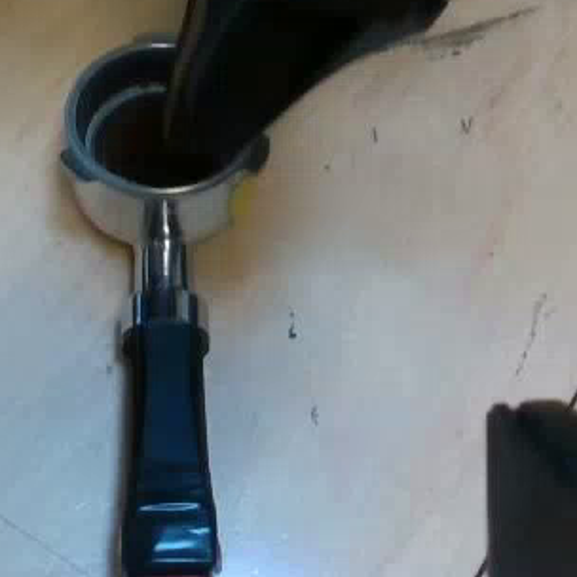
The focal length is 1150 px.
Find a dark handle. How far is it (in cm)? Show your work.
Pixel: (167, 513)
Opposite edges: (169, 319), (169, 574)
Apparent size = 574 - 319 = 255 px
Physical size ~ 7.0 cm
Depth = focal length * physical size / apparent size = 1150 * 7.0 / 255 = 31.6 cm
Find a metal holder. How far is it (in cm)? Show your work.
Pixel: (156, 200)
Opposite edges: (166, 42), (166, 574)
Apparent size = 574 - 42 = 532 px
Physical size ~ 15.9 cm
Depth = focal length * physical size / apparent size = 1150 * 15.9 / 532 = 34.4 cm
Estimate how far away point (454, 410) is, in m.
0.35
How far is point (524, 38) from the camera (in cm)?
40.9
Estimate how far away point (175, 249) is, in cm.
33.9
